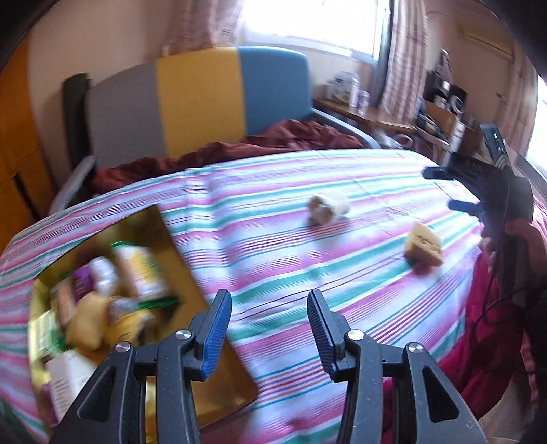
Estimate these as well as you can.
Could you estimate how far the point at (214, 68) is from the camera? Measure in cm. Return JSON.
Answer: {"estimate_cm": 67.5}
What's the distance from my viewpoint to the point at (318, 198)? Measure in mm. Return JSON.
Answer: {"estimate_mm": 305}
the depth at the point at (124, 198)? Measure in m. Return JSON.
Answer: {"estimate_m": 0.369}
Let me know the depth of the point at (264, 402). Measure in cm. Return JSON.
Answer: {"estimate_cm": 15.3}
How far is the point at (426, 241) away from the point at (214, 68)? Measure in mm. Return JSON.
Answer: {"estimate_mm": 986}
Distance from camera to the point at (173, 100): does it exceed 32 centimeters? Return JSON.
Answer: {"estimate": true}
